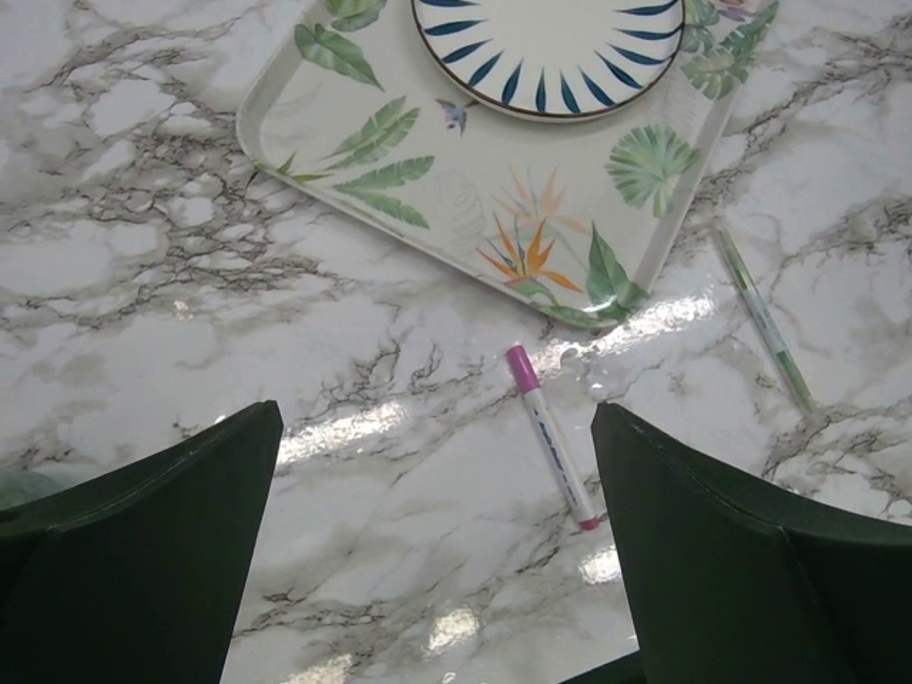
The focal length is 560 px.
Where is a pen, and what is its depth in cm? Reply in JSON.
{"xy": [549, 435], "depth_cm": 35.1}
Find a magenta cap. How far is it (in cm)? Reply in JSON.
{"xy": [520, 366], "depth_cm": 36.1}
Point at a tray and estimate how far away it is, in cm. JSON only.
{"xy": [562, 214], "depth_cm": 38.9}
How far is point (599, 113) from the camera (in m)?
0.387
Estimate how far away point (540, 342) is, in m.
0.372
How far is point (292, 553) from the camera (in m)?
0.333
